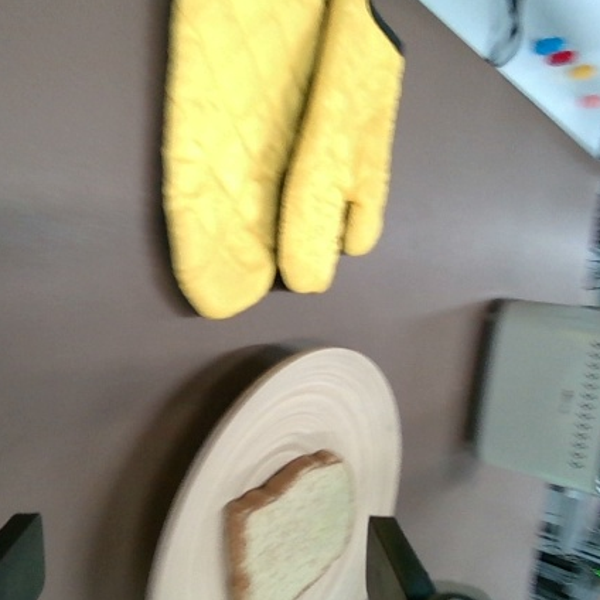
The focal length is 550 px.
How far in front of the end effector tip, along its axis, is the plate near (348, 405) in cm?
27.8 cm
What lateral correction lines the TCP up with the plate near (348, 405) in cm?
right by 9.8 cm
